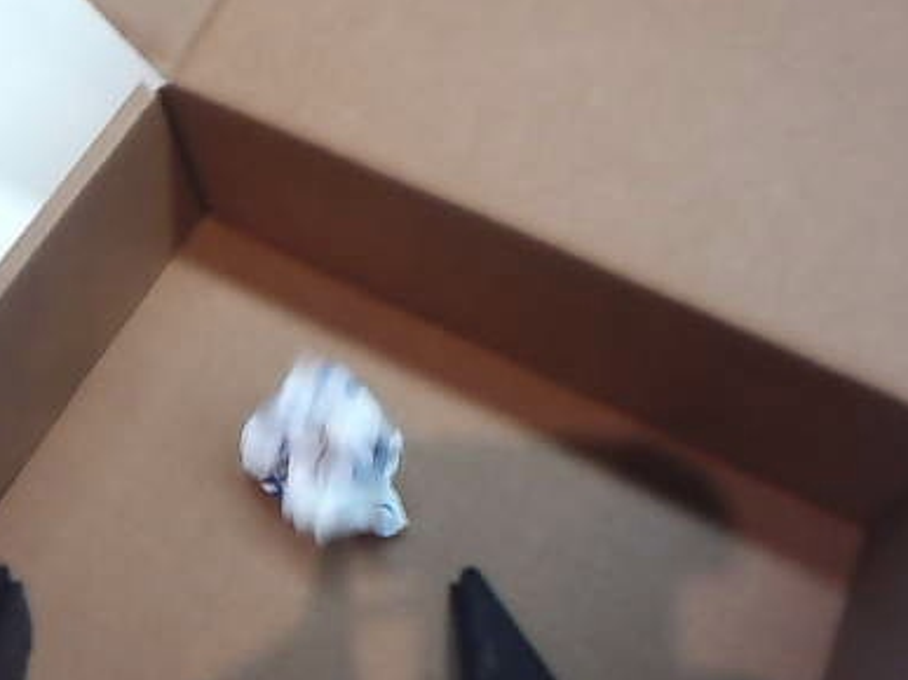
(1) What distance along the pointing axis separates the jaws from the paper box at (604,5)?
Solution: The along-axis distance from the fingertips to the paper box at (604,5) works out to 184 millimetres.
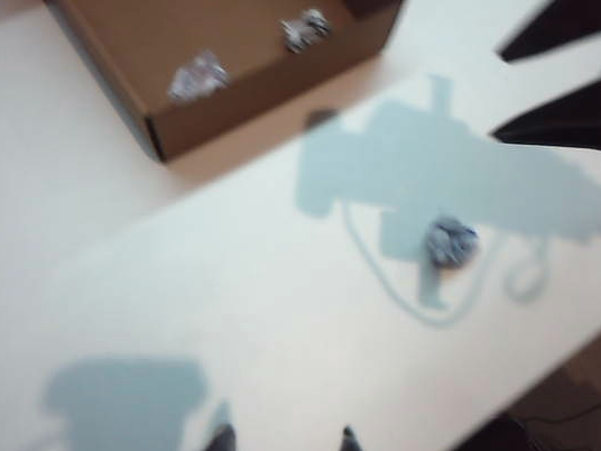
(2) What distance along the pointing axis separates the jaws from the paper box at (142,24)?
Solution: The along-axis distance from the fingertips to the paper box at (142,24) works out to 361 millimetres.
